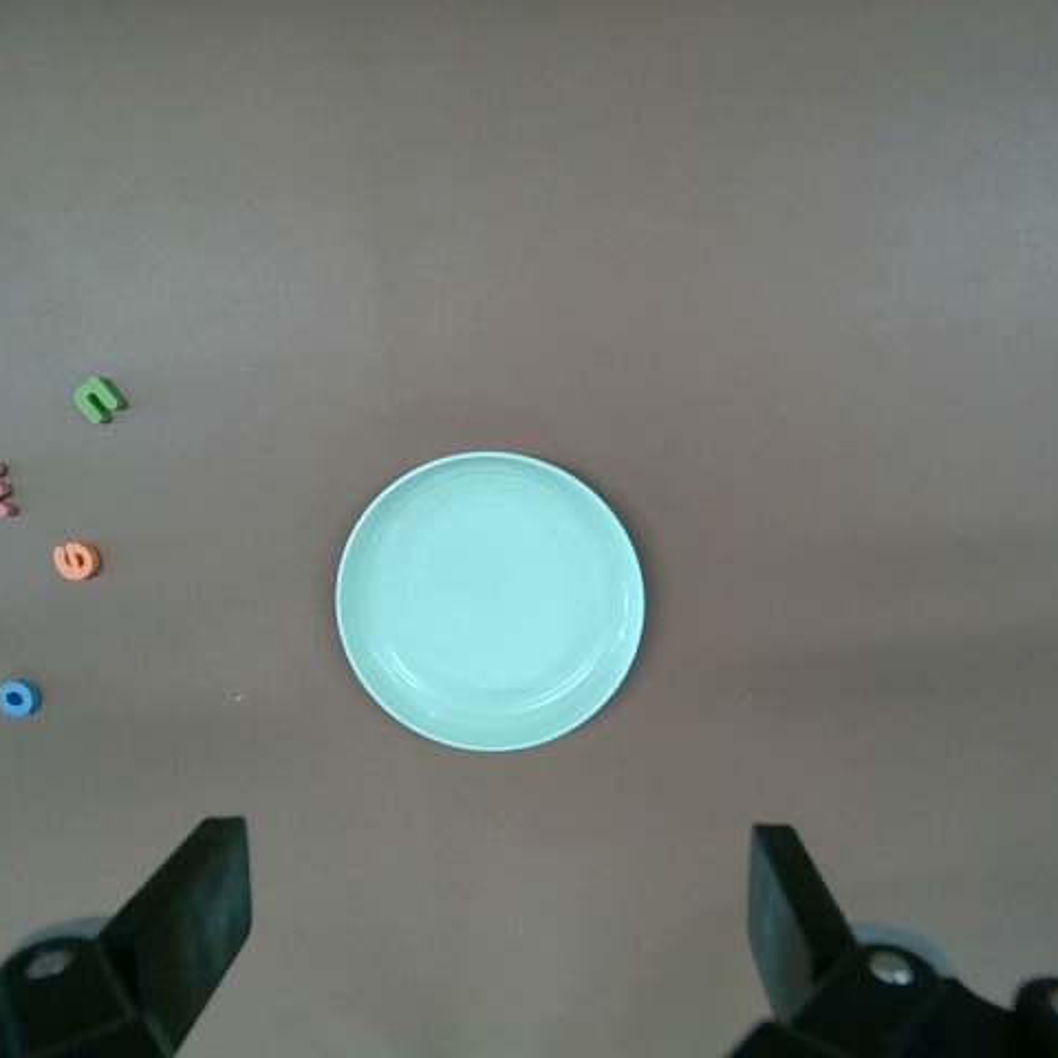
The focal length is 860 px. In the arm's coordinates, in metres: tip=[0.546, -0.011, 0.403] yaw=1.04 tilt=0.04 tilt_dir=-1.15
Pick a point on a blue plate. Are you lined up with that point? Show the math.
Blue plate: at (492, 596)
Spot straight below the gripper: (555, 533)
Gap right in the image ~ -0.042 m
Gap up in the image ~ -0.042 m
Image right, in the arm's axes = (cos(yaw), sin(yaw)) = (cos(1.04), sin(1.04)) = (0.506, 0.862)
Image up, in the arm's axes = (-sin(yaw), cos(yaw)) = (-0.862, 0.506)
Move = gap right * image right + gap up * image up = -0.042 * (0.506, 0.862) + (-0.042) * (-0.862, 0.506) = (0.015, -0.057) m
Goal = tip + move = (0.546, -0.011) + (0.015, -0.057) = (0.561, -0.068) m
Distance to move = sqrt(0.015**2 + (-0.057)**2) = 0.059 m
Lined up (within 0.02 m)? 0.059 >= 0.02, so no
